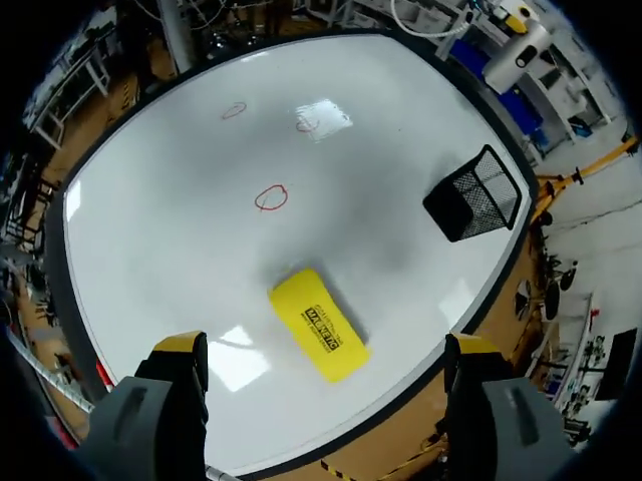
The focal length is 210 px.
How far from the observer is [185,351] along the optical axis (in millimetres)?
62

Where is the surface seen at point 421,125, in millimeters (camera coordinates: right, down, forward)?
(157, -196, 281)

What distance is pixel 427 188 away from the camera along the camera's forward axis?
0.839ft

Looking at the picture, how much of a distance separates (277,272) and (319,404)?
155 millimetres

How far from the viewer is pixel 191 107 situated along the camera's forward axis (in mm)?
222

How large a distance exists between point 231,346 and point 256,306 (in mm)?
52

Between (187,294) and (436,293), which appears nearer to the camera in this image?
(187,294)

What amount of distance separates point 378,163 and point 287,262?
0.165 m

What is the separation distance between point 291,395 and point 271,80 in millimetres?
430

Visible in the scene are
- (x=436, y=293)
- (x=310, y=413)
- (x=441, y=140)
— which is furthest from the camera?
(x=441, y=140)

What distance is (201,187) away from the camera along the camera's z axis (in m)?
0.206

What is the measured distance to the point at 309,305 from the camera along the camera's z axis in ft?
0.583

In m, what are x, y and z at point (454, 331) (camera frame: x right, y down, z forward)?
(0.170, 0.114, 0.226)

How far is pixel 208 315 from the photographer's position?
184 mm

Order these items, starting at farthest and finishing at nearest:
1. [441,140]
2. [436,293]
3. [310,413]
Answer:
1. [441,140]
2. [436,293]
3. [310,413]

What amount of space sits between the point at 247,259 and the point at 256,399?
0.507 feet

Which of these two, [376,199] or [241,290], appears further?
[376,199]

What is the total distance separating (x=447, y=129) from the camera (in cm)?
29.4

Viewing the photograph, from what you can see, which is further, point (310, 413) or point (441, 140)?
point (441, 140)

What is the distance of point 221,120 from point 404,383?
41.3cm

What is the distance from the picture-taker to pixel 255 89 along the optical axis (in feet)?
0.801

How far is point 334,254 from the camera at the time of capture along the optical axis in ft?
0.715

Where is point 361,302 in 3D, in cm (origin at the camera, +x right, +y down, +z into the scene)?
(3.7, 5.9, 21.3)
